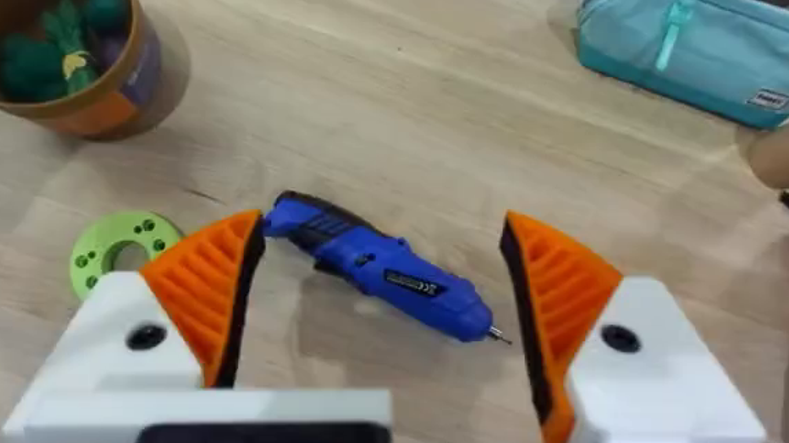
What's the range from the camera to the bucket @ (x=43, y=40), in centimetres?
The depth is 41.9 cm.
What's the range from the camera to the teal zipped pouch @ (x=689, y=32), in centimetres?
The depth is 42.4 cm.
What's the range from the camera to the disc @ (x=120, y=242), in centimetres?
The depth is 41.1 cm.
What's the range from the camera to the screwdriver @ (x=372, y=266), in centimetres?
The depth is 39.6 cm.
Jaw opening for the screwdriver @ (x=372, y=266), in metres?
I'd put it at 0.053 m.
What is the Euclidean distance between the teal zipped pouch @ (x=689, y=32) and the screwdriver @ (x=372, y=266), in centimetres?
Looks like 33.1 cm.
